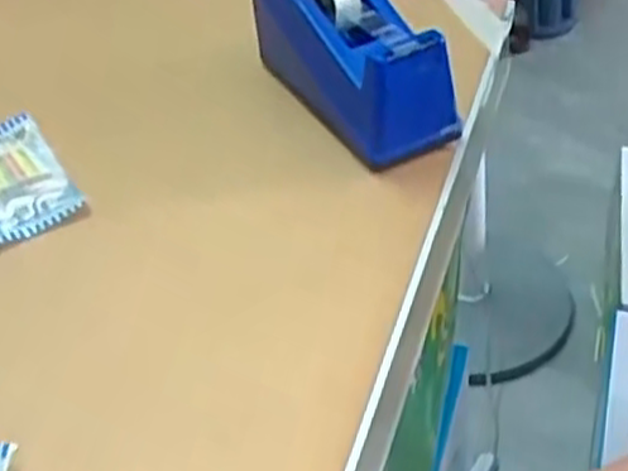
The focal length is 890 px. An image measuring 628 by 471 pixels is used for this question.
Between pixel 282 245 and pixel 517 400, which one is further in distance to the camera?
pixel 517 400

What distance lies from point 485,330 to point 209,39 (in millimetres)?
669

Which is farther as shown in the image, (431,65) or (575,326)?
(575,326)

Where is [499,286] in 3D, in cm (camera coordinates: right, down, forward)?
(26.0, 7.1, 122.8)

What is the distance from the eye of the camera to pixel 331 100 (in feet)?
1.656

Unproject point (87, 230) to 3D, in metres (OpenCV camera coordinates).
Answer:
(-0.120, -0.003, 0.487)

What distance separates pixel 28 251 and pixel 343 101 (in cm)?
18.3

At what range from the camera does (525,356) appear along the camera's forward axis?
1.163 metres

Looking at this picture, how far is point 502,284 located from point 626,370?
0.356 m

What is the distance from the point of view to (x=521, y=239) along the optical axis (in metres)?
1.284

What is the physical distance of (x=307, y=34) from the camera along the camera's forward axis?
51.2 cm

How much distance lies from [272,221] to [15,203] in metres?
0.137

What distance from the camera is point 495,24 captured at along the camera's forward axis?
23.58 inches

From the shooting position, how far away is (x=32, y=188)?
498mm

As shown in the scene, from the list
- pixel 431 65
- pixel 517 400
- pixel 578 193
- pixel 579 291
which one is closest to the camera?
pixel 431 65

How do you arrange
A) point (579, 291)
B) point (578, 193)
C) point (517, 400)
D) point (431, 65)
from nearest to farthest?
point (431, 65) → point (517, 400) → point (579, 291) → point (578, 193)

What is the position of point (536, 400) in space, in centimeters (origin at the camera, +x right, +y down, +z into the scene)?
(28.2, 21.0, 111.1)

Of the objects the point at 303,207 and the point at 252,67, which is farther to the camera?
the point at 252,67

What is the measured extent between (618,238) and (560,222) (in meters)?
0.103

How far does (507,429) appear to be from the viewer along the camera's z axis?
1085mm

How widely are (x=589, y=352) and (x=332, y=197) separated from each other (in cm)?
78.9

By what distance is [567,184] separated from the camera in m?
1.404

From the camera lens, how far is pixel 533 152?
4.973ft
